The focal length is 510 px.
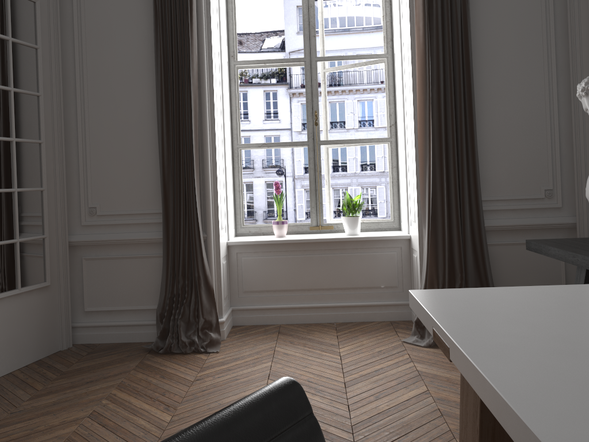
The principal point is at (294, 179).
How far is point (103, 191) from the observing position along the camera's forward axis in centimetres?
385

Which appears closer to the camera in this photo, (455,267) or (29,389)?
(29,389)

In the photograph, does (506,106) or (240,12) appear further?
(240,12)

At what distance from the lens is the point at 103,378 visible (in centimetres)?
310

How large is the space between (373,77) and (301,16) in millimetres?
1367

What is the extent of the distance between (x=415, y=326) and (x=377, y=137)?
13.3 ft

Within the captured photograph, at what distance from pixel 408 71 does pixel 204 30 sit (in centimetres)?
157

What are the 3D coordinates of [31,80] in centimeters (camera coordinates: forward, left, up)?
(353, 183, 69)

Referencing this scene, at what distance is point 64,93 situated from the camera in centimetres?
386

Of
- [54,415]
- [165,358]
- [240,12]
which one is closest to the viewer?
[54,415]

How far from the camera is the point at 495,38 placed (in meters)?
3.75

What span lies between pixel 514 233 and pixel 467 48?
1396 mm

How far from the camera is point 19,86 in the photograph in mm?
3430

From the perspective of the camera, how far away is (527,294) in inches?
65.8

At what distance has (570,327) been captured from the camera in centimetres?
131

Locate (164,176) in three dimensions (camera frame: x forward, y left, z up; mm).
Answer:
(3702, 949, 24)

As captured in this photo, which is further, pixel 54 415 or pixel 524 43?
pixel 524 43

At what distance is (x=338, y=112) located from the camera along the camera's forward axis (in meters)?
7.32

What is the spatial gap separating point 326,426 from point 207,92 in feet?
7.94

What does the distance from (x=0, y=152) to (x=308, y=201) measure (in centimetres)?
460

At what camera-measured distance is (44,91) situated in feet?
11.9

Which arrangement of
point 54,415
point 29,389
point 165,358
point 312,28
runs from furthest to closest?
1. point 312,28
2. point 165,358
3. point 29,389
4. point 54,415

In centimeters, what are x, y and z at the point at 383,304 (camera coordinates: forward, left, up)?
(410, -72, -100)
